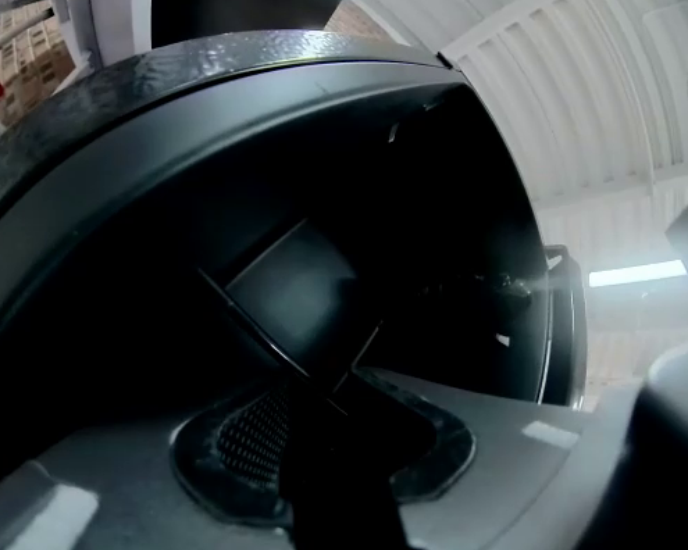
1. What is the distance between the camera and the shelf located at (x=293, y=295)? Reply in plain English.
The z-distance from the camera to the shelf located at (x=293, y=295) is 360 mm.
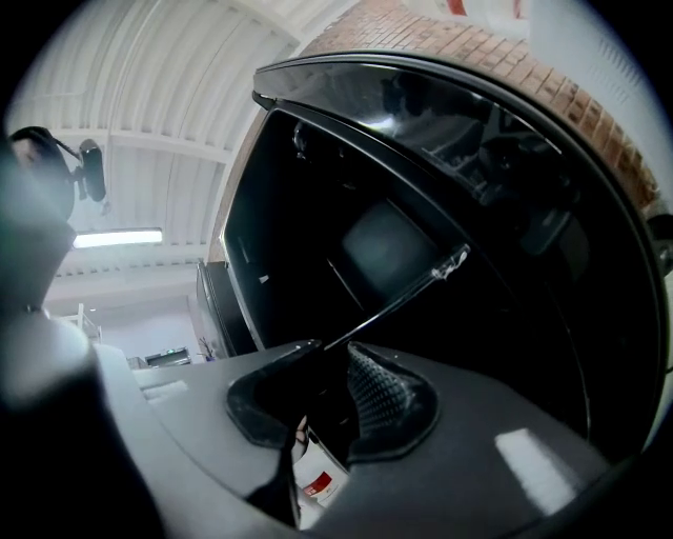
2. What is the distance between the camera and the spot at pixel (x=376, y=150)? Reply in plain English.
The z-distance from the camera to the spot at pixel (x=376, y=150) is 112 mm.
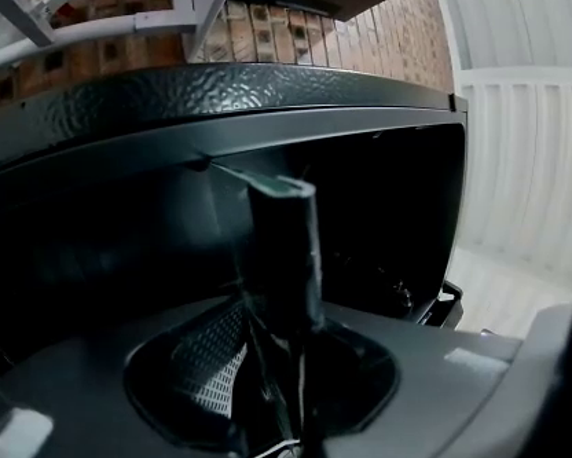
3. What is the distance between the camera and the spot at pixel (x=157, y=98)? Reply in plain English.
The z-distance from the camera to the spot at pixel (x=157, y=98) is 50 mm.
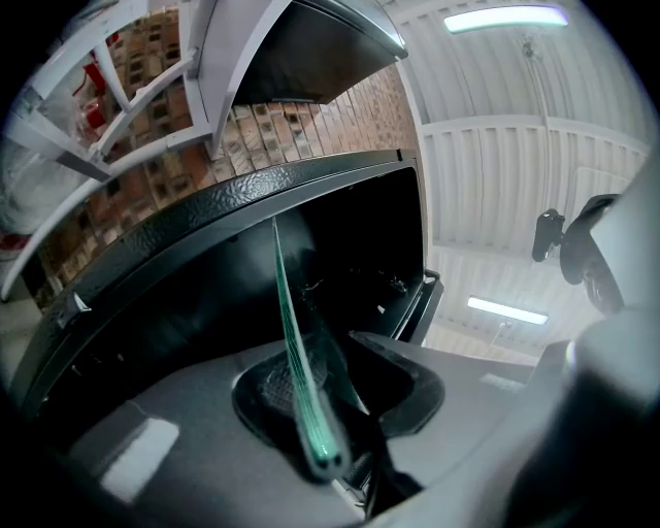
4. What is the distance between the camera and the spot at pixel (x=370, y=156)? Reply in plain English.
The z-distance from the camera to the spot at pixel (x=370, y=156) is 173 mm.
